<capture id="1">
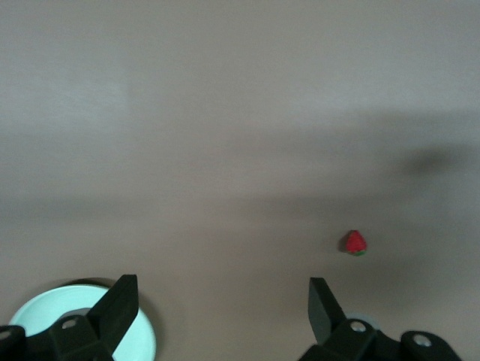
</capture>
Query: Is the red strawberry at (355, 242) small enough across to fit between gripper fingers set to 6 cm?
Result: yes
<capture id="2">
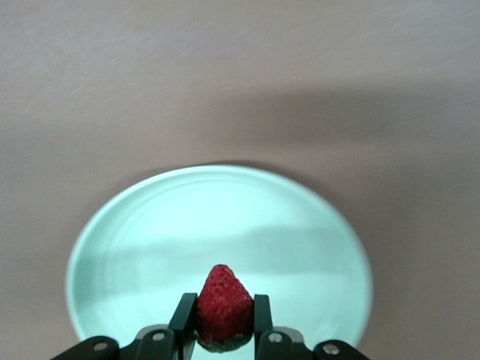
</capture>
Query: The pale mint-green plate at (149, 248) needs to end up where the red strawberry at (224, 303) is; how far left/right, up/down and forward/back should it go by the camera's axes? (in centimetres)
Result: 5.8 cm right, 1.1 cm down, 8.6 cm back
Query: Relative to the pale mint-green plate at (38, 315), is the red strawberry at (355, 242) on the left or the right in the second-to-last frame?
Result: right
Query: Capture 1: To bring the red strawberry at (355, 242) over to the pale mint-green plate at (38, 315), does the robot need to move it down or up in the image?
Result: down
